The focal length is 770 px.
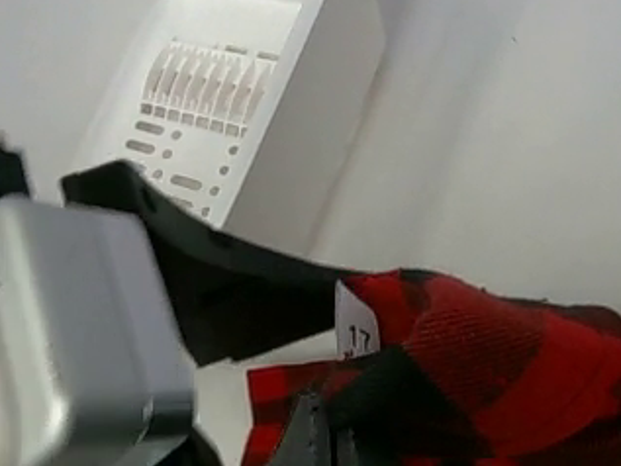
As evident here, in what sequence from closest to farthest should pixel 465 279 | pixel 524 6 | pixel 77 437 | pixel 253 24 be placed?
pixel 77 437
pixel 465 279
pixel 524 6
pixel 253 24

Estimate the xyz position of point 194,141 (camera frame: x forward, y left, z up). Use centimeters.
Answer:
(63.8, 9.3, 7.3)

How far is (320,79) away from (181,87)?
0.197 meters

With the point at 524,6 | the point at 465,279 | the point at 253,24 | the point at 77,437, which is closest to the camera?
the point at 77,437

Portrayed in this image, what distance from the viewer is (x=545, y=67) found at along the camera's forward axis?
1.904 ft

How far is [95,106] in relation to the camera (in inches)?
26.52

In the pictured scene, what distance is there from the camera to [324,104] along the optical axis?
1.698 ft

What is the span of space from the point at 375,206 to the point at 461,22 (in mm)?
165

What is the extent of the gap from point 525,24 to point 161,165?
0.308 meters

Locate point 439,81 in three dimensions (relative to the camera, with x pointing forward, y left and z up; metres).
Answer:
(0.606, -0.101, 0.117)

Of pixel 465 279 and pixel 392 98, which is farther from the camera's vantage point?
pixel 392 98

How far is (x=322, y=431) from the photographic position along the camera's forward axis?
11.6 cm

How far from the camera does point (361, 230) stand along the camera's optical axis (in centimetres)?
58.3

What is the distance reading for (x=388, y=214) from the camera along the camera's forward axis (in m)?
0.580

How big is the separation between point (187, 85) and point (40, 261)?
551mm

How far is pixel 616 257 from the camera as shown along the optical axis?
511 mm

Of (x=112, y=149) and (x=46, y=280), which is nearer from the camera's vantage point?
(x=46, y=280)

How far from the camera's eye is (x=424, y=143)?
591mm

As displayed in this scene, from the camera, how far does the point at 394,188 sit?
0.586 meters

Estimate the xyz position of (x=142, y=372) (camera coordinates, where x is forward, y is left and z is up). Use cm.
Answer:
(12.5, 2.8, -2.3)

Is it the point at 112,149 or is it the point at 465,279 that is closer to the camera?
the point at 465,279

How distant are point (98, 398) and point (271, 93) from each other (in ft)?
1.140

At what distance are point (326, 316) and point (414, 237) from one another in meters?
0.320
